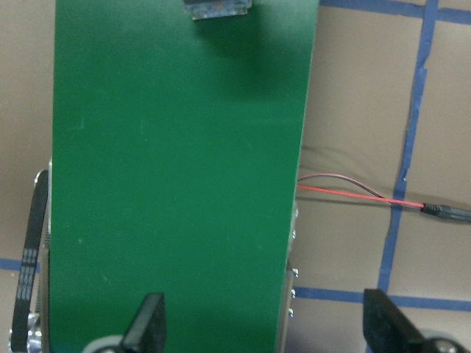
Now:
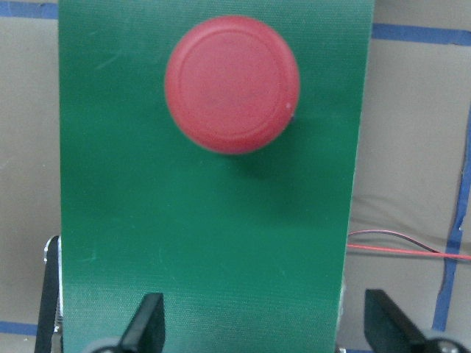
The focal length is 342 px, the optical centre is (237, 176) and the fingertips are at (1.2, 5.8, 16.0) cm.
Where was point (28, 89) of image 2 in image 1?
[24, 39]
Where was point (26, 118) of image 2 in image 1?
[21, 66]
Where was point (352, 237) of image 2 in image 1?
[306, 181]
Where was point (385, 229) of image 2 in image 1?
[338, 174]
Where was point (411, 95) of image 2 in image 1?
[362, 57]
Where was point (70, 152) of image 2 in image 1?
[64, 83]
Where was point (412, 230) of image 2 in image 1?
[363, 179]
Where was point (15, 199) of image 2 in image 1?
[7, 140]
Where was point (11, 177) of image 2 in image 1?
[4, 120]
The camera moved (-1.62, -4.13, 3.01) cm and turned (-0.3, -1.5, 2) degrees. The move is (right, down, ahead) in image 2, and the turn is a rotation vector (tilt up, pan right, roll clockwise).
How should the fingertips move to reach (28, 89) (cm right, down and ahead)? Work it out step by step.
Same point in image 1: (24, 39)
Lens distortion: small
Corrected for the turn = (24, 39) rotated by (0.3, 1.5, -2) degrees = (31, 46)
Parallax in y = 46 − 89 = -43 px
Pixels from centre = 46 − 176 = -130 px
Depth = (focal length × move down − pixels from centre × move ahead) ÷ parallax = (342 × (-4.13) − (-130) × 3.01) ÷ (-43) = (-1412.46 − (-391.3)) ÷ (-43) = -1021.16 ÷ (-43) = 23.7 cm
Right of the camera = (x − centre x) × depth ÷ focal length = (28 − 237) × 23.7 ÷ 342 = -14.5 cm
Down from the camera = (y − centre y) × depth ÷ focal length = (89 − 176) × 23.7 ÷ 342 = -6.0 cm
From the fingertips = (right, down, depth) − fingertips = (-14.5, -6.0, 23.7) − (1.2, 5.8, 16.0) = (-15.7, -11.8, 7.7) cm
Would the fingertips close on that exact spot? no
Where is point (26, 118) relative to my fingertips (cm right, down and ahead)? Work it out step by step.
Same point in image 1: (21, 66)
Lens distortion: small
Corrected for the turn = (21, 66) rotated by (0.3, 1.5, -2) degrees = (29, 73)
Parallax in y = 73 − 118 = -45 px
Pixels from centre = 73 − 176 = -103 px
Depth = (focal length × move down − pixels from centre × move ahead) ÷ parallax = (342 × (-4.13) − (-103) × 3.01) ÷ (-45) = (-1412.46 − (-310.03)) ÷ (-45) = -1102.43 ÷ (-45) = 24.5 cm
Right of the camera = (x − centre x) × depth ÷ focal length = (26 − 237) × 24.5 ÷ 342 = -15.1 cm
Down from the camera = (y − centre y) × depth ÷ focal length = (118 − 176) × 24.5 ÷ 342 = -4.2 cm
From the fingertips = (right, down, depth) − fingertips = (-15.1, -4.2, 24.5) − (1.2, 5.8, 16.0) = (-16.3, -10.0, 8.5) cm
Would the fingertips close on that exact spot? no
